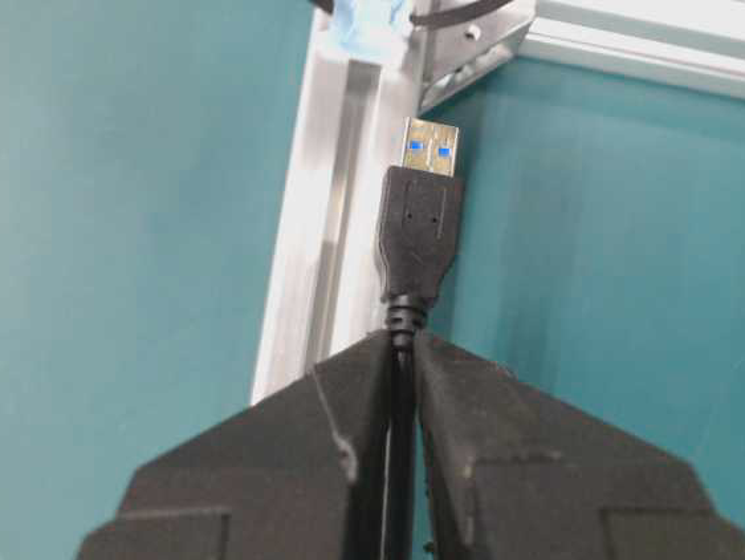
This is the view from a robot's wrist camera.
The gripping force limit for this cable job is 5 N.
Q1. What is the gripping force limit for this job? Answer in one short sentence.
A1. The gripping force limit is 5 N.

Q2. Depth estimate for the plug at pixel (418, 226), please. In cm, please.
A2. Roughly 16.3 centimetres.

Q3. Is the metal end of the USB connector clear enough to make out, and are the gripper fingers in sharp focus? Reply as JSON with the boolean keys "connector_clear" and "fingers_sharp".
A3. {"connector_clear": true, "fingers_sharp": false}

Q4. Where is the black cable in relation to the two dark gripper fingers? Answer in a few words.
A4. Between the two fingers

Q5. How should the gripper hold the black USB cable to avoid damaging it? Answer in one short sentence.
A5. Grip it gently by the molded plastic housing, without squeezing the metal end or sharply bending the cable.

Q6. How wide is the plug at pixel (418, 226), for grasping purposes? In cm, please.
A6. 1.5 centimetres, roughly.

